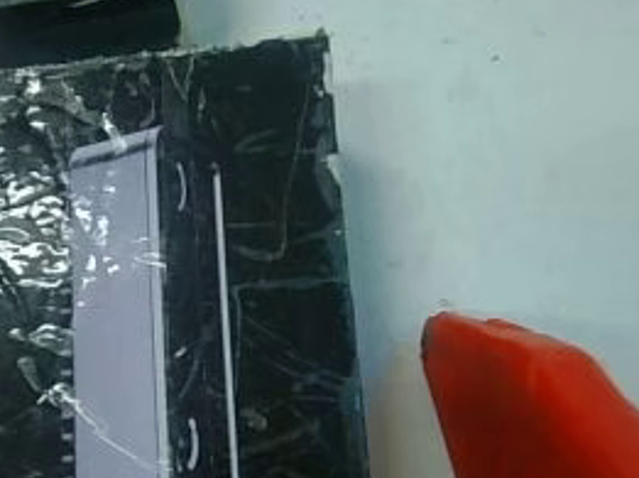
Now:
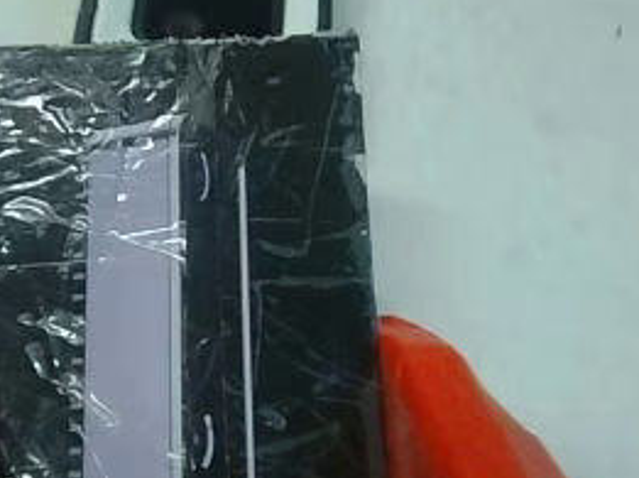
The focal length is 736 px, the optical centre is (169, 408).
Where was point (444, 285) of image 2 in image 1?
[379, 153]
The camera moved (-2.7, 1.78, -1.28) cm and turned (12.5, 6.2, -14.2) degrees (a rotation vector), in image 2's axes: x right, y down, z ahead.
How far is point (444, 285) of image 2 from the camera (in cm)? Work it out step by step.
Same point in image 1: (379, 153)
Lens distortion: small
With the camera's turn undone = (379, 153) rotated by (-12.5, -6.2, 14.2) degrees = (322, 371)
Shift in x = 322 - 444 = -122 px
Pixels from centre = 322 - 169 = 153 px
Depth = (focal length · move right - pixels from centre · move ahead) / shift = (736 · (-2.7) - 153 · (-1.28)) / (-122) = (-1987.2 - (-195.84)) / (-122) = -1791.36 / (-122) = 14.7 cm
